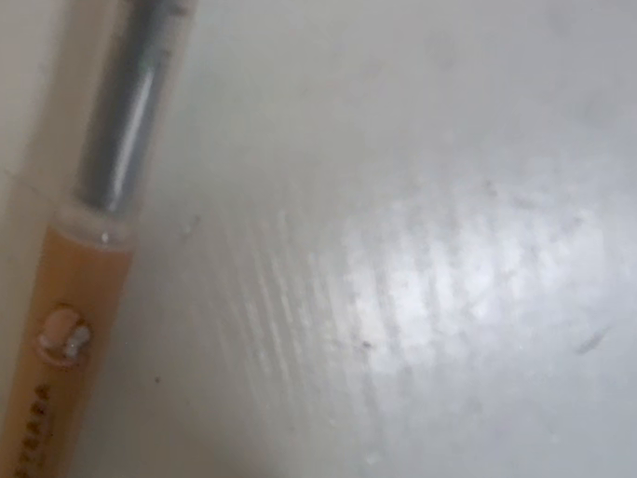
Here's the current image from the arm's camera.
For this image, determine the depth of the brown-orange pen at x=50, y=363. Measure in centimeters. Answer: 8.0
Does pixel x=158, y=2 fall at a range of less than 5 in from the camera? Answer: yep
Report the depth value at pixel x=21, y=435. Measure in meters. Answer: 0.082
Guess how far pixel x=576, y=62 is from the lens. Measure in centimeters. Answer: 9.0
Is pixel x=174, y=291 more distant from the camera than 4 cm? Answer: yep
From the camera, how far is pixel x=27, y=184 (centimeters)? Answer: 7.8
